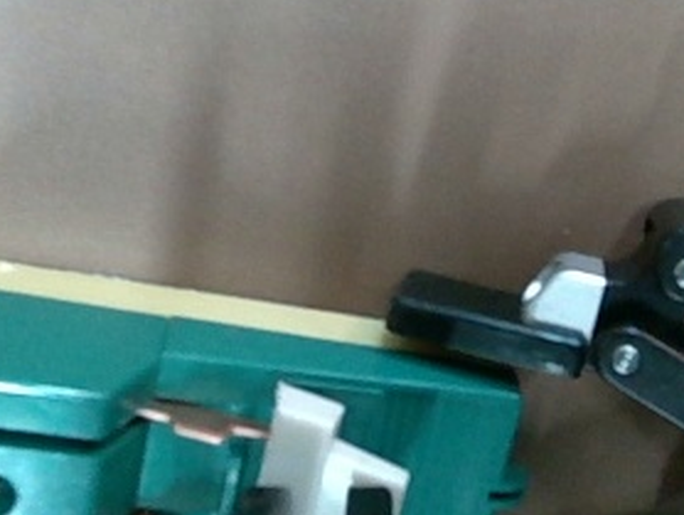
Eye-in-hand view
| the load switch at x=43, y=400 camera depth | 15 cm |
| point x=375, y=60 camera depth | 19 cm |
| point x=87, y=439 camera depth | 15 cm |
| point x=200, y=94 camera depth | 19 cm |
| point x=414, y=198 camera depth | 20 cm |
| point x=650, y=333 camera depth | 17 cm |
